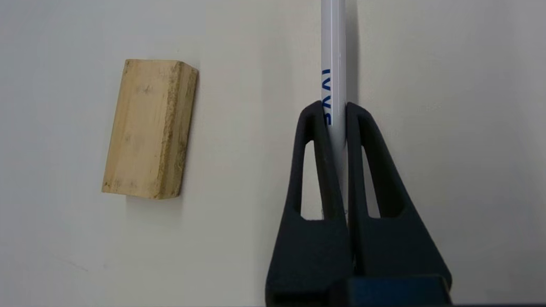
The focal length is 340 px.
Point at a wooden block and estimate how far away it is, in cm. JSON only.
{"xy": [153, 109], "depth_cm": 14.2}
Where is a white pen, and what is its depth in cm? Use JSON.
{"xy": [334, 54], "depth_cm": 11.7}
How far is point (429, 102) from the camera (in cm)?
13.5
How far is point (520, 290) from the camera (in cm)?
11.9
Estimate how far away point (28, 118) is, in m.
0.180
